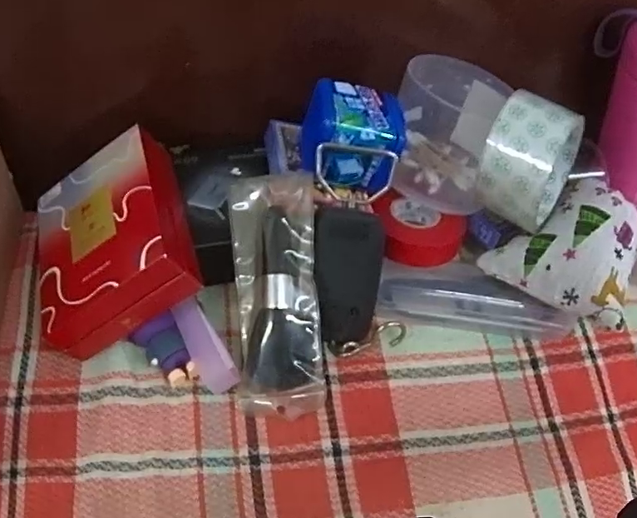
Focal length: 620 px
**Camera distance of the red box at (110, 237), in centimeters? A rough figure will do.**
38 cm

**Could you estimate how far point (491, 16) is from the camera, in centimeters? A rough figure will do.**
43 cm

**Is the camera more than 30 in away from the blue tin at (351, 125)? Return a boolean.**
False

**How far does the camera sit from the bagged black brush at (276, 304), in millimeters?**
380 mm

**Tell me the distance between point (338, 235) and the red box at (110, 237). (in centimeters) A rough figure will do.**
14 cm

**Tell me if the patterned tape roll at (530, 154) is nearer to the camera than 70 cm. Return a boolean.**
True

